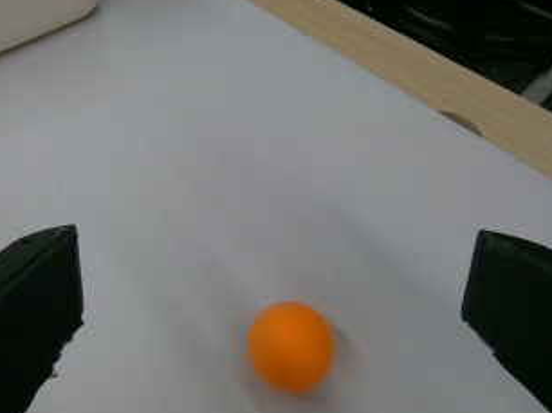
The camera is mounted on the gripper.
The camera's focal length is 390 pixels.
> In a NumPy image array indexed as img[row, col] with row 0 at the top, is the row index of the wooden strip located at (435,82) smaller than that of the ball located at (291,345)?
yes
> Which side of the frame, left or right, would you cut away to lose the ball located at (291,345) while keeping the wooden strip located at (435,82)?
left
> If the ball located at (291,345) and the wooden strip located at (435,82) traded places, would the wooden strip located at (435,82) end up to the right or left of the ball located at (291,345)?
left
